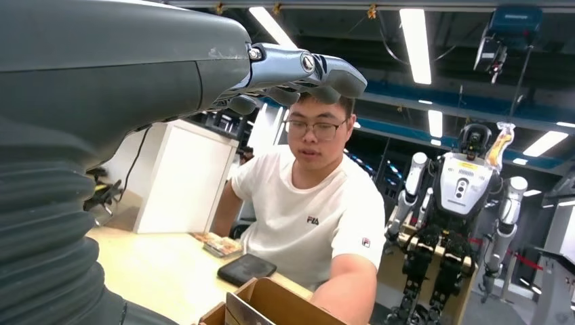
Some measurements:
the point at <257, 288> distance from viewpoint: 0.23 meters
